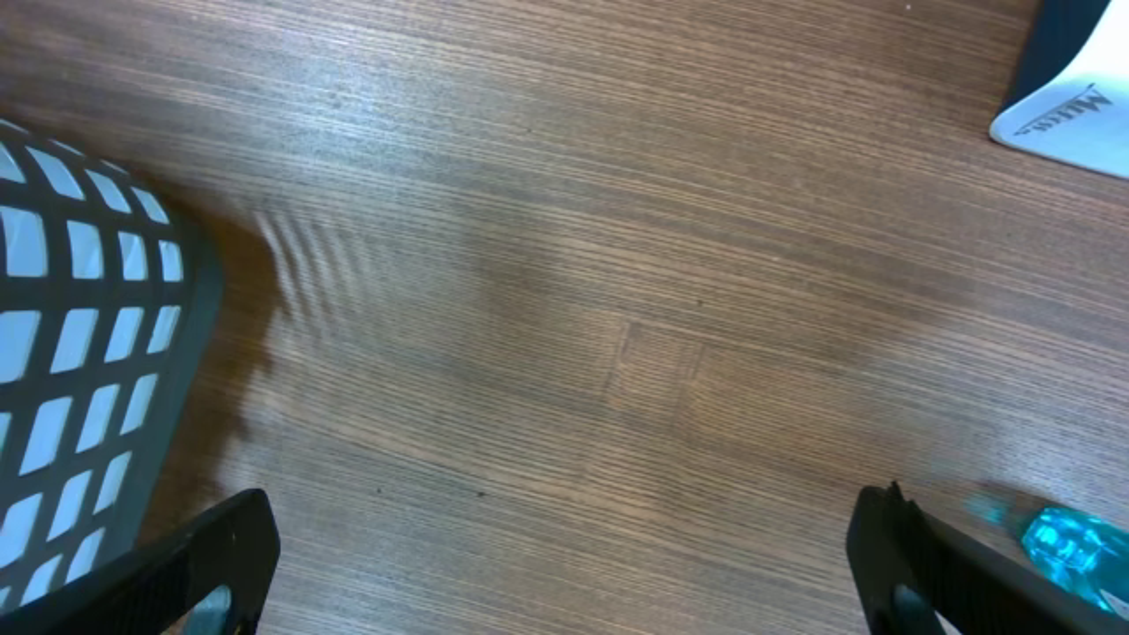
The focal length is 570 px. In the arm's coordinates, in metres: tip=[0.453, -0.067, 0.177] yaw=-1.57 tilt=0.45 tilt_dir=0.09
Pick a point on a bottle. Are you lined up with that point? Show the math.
Bottle: pixel (1076, 545)
Spot straight below the gripper: (579, 384)
Gap right in the picture ≈ 0.218 m
Gap up in the picture ≈ -0.065 m
Picture right, in the arm's axes = (cos(yaw), sin(yaw)) = (cos(-1.57), sin(-1.57)) = (0.001, -1.000)
Picture up, in the arm's axes = (-sin(yaw), cos(yaw)) = (1.000, 0.001)
Move = gap right * picture right + gap up * picture up = 0.218 * (0.001, -1.000) + (-0.065) * (1.000, 0.001) = (-0.065, -0.218) m
Target = tip + move = (0.453, -0.067) + (-0.065, -0.218) = (0.388, -0.285) m
Length of the move = sqrt((-0.065)^2 + (-0.218)^2) = 0.227 m
Lined up (within 0.02 m)? 0.227 >= 0.02, so no
